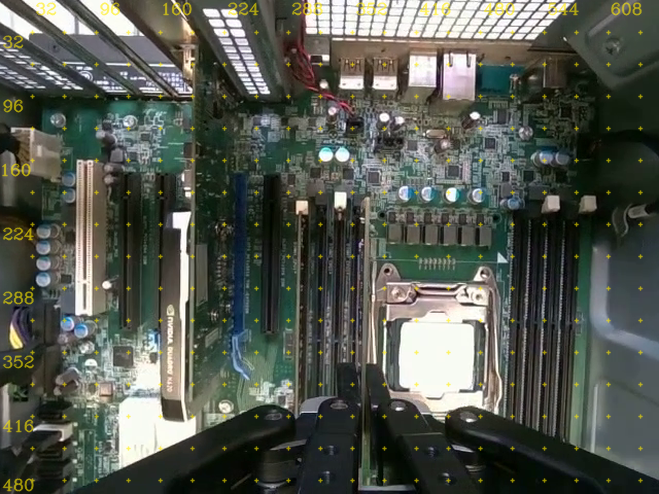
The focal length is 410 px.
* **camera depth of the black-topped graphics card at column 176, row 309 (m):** 0.166
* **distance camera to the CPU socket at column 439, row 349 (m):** 0.230
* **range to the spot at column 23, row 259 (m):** 0.226
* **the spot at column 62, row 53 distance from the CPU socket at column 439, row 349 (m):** 0.236
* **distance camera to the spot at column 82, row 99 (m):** 0.232
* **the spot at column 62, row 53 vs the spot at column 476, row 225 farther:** spot at column 476, row 225
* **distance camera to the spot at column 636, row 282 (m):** 0.206
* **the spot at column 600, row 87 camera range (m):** 0.231
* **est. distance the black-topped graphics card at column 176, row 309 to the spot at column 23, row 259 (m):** 0.127
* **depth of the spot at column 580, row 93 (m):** 0.233
